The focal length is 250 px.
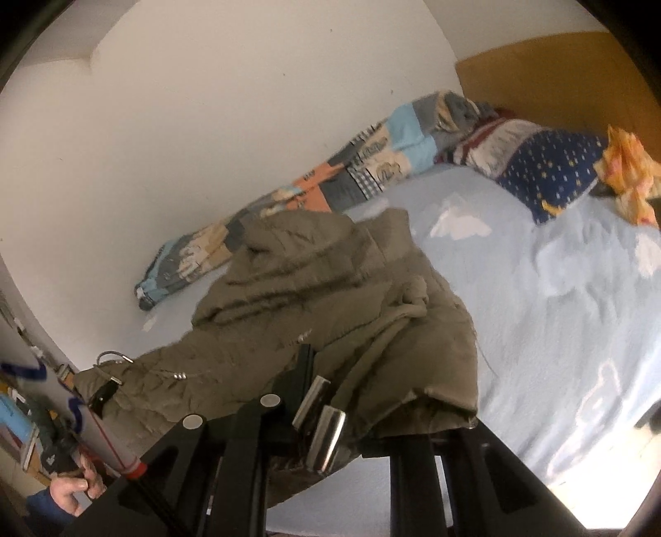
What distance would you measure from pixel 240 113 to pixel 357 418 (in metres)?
1.41

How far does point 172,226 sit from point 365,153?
1.26 meters

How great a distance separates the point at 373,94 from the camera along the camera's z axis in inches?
38.94

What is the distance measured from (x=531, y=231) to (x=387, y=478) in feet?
1.49

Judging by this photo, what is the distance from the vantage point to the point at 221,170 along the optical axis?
1.22 metres

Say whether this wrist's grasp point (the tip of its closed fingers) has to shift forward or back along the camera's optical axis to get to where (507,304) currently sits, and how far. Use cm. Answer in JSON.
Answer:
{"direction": "forward", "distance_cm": 13.8}

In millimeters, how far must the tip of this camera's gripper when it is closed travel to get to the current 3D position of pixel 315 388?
47

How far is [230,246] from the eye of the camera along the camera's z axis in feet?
3.09

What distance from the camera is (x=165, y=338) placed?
2.254 feet

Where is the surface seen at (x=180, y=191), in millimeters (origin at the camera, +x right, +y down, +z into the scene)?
(-861, -554, 1266)

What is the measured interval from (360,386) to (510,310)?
0.28m

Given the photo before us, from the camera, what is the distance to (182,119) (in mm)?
1019

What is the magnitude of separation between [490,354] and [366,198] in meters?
0.67

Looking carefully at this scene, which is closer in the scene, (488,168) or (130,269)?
(488,168)

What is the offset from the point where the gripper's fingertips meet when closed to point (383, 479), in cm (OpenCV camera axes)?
(6.0, 16.4, 7.0)

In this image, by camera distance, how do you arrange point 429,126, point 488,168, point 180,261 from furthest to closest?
point 180,261 > point 429,126 > point 488,168

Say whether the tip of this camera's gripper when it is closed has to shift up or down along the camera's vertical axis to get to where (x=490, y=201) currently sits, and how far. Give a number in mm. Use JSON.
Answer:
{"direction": "up", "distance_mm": 229}

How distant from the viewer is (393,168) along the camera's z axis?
2.461 ft

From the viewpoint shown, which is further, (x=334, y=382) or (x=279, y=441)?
(x=334, y=382)

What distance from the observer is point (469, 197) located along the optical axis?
1.736 ft

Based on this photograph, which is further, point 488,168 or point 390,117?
point 390,117

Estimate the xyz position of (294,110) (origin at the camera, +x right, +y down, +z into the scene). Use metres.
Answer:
(-0.152, -0.864, 1.046)

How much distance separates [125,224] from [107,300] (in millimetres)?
467

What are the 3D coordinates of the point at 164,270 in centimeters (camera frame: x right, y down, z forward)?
(-74.1, -6.5, 100.8)

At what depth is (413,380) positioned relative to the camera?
0.228ft

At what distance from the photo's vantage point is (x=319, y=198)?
32.29 inches

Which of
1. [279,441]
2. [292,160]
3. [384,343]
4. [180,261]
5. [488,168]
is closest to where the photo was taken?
[279,441]
